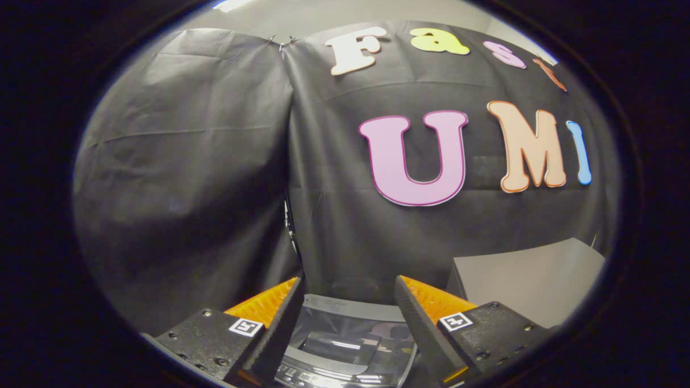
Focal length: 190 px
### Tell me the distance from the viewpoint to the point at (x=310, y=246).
21.3 in

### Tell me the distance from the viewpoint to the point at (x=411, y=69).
16.0 in

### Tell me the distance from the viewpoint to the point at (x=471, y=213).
15.6 in

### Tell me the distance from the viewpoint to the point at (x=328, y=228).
20.9 in

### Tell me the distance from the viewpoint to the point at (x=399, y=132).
17.4 in

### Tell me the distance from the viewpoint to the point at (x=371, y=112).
18.5 in

